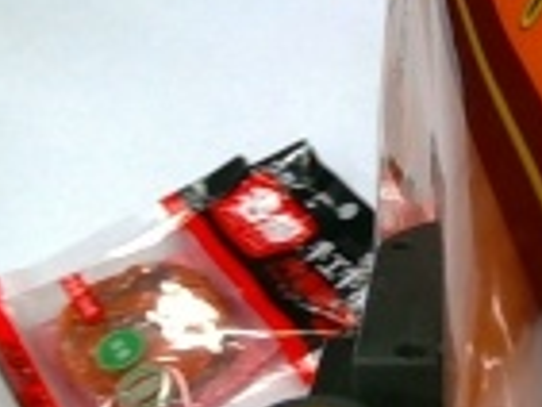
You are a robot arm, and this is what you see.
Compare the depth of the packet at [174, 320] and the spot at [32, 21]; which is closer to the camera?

The packet at [174, 320]

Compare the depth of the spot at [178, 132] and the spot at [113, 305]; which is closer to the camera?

The spot at [113, 305]

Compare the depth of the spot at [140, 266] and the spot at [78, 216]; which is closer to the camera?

The spot at [140, 266]

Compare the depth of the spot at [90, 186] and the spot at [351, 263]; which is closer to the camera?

The spot at [351, 263]

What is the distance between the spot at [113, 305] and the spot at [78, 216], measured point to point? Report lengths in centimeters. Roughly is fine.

8 cm

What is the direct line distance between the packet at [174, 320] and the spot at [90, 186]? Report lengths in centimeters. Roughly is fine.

12 cm

